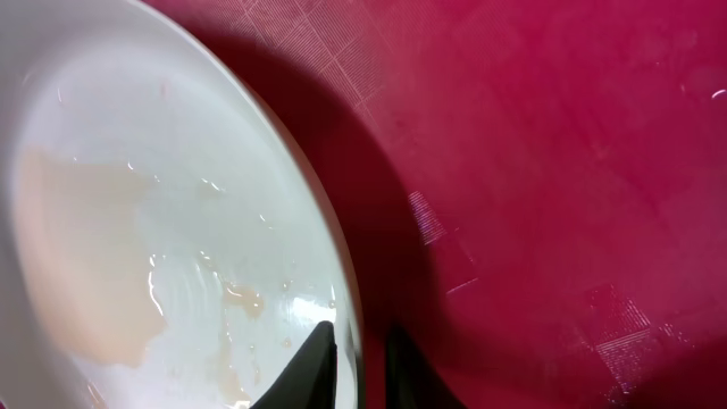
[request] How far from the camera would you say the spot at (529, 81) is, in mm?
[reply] That's 75mm.
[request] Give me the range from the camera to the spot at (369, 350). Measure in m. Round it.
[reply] Its depth is about 0.10m.
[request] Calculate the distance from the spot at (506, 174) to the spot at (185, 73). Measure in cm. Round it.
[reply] Around 10cm, point to point.
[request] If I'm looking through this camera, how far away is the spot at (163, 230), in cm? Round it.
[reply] It's roughly 13cm from the lens.
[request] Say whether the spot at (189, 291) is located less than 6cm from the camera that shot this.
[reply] No
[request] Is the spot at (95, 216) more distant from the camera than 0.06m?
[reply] Yes
